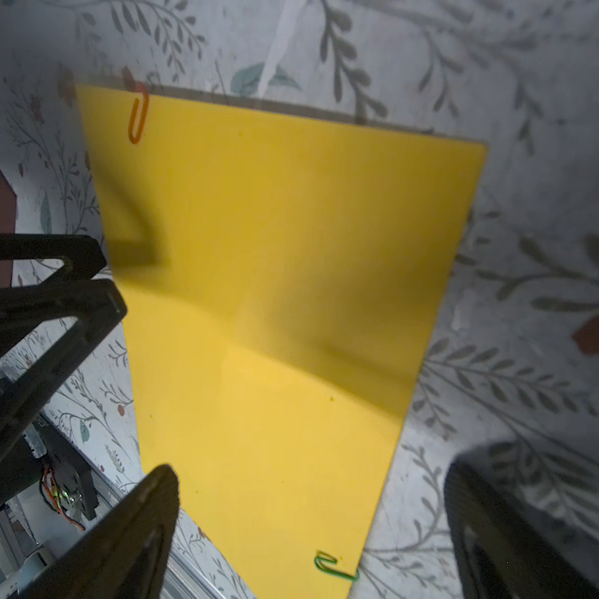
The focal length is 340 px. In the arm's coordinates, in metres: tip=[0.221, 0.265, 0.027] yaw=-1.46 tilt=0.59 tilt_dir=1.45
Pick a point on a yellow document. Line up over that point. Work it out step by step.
Yellow document: at (283, 227)
Spot straight below the gripper: (352, 440)
Gap right in the picture ≈ -0.025 m
Gap up in the picture ≈ 0.064 m
Picture right, in the arm's axes = (cos(yaw), sin(yaw)) = (cos(-1.46), sin(-1.46)) = (0.111, -0.994)
Picture up, in the arm's axes = (-sin(yaw), cos(yaw)) = (0.994, 0.111)
Move = gap right × picture right + gap up × picture up = -0.025 × (0.111, -0.994) + 0.064 × (0.994, 0.111) = (0.061, 0.032) m
New position = tip + move = (0.221, 0.265) + (0.061, 0.032) = (0.282, 0.297) m
Distance to move = √(0.061² + 0.032²) = 0.069 m
Lined up already (within 0.02 m)? 0.069 ≥ 0.02, so no
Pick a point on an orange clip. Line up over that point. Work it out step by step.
Orange clip: at (140, 86)
Spot straight below the gripper: (352, 440)
Gap right in the picture ≈ -0.087 m
Gap up in the picture ≈ 0.105 m
Picture right, in the arm's axes = (cos(yaw), sin(yaw)) = (cos(-1.46), sin(-1.46)) = (0.111, -0.994)
Picture up, in the arm's axes = (-sin(yaw), cos(yaw)) = (0.994, 0.111)
Move = gap right × picture right + gap up × picture up = -0.087 × (0.111, -0.994) + 0.105 × (0.994, 0.111) = (0.095, 0.098) m
New position = tip + move = (0.221, 0.265) + (0.095, 0.098) = (0.316, 0.363) m
Distance to move = √(0.095² + 0.098²) = 0.136 m
Lined up already (within 0.02 m)? 0.136 ≥ 0.02, so no
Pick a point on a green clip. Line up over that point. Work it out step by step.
Green clip: at (326, 560)
Spot straight below the gripper: (352, 440)
Gap right in the picture ≈ -0.010 m
Gap up in the picture ≈ -0.063 m
Picture right, in the arm's axes = (cos(yaw), sin(yaw)) = (cos(-1.46), sin(-1.46)) = (0.111, -0.994)
Picture up, in the arm's axes = (-sin(yaw), cos(yaw)) = (0.994, 0.111)
Move = gap right × picture right + gap up × picture up = -0.010 × (0.111, -0.994) + (-0.063) × (0.994, 0.111) = (-0.064, 0.003) m
New position = tip + move = (0.221, 0.265) + (-0.064, 0.003) = (0.157, 0.268) m
Distance to move = √((-0.064)² + 0.003²) = 0.064 m
Lined up already (within 0.02 m)? 0.064 ≥ 0.02, so no
